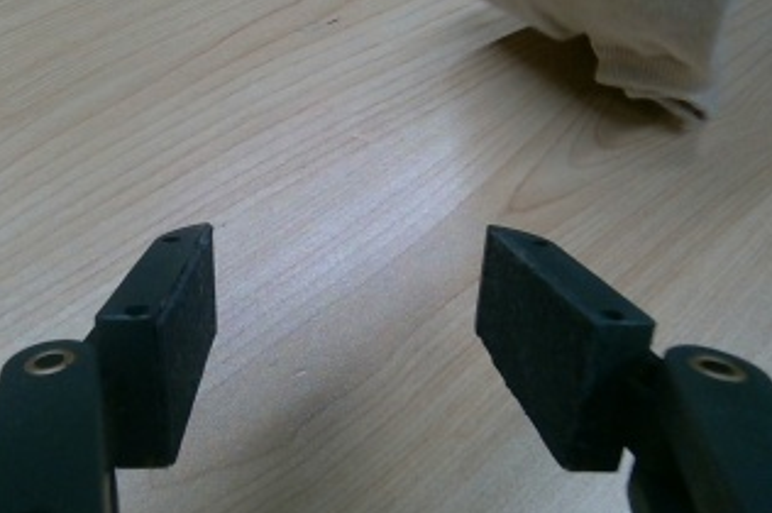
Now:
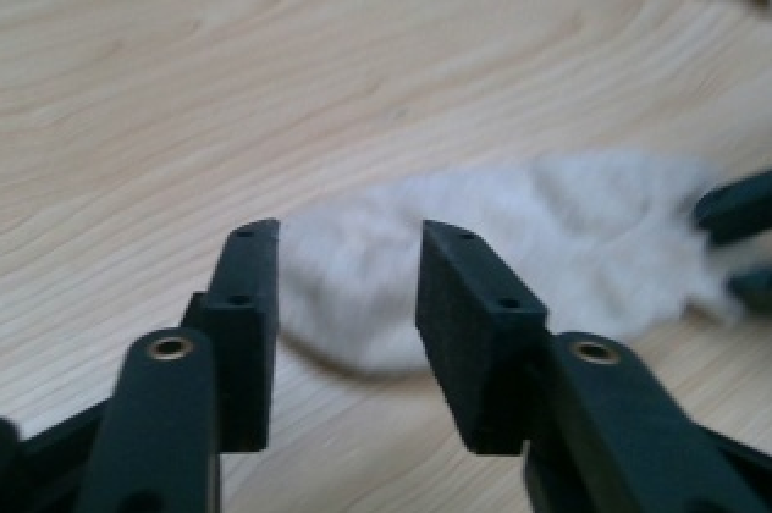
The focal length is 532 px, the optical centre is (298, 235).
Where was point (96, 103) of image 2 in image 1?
out of view
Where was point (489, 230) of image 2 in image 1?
[432, 134]
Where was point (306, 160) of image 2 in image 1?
[234, 78]
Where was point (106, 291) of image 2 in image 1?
[24, 237]
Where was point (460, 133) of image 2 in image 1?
[397, 36]
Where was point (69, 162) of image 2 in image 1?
out of view
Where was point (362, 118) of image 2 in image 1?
[292, 29]
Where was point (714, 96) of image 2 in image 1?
out of view
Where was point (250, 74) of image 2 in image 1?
out of view
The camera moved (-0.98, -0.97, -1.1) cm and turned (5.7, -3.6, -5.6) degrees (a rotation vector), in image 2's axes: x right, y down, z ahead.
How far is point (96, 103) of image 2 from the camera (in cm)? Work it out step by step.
In image 1: out of view, so can't triangulate
Estimated depth ≈ 23.6 cm
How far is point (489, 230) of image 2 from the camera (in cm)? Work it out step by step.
In image 1: (432, 134)
Lens distortion: small
With the camera's turn undone = (432, 134) rotated by (-5.7, 3.6, 5.6) degrees = (473, 202)
Parallax in y = 202 - 230 = -28 px
Pixels from centre = 202 - 235 = -33 px
Depth = (focal length · move down - pixels from centre · move ahead) / parallax = (532 · (-0.97) - (-33) · (-1.1)) / (-28) = (-516.04 - 36.3) / (-28) = -552.34 / (-28) = 19.7 cm
